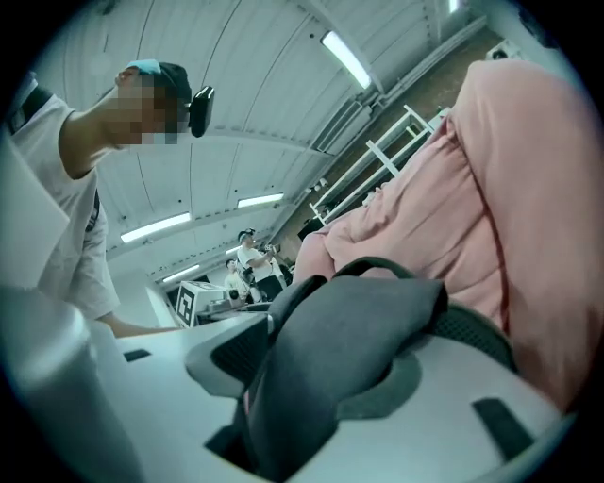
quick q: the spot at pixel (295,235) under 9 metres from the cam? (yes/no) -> yes
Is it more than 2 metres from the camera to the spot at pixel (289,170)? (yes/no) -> yes
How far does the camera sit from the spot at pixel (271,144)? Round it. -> approximately 2.1 metres
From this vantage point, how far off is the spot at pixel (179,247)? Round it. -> approximately 3.2 metres
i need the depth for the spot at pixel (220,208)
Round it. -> approximately 3.1 metres
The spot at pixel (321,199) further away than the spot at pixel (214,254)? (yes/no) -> no
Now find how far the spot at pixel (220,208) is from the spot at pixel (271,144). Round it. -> approximately 1.9 metres
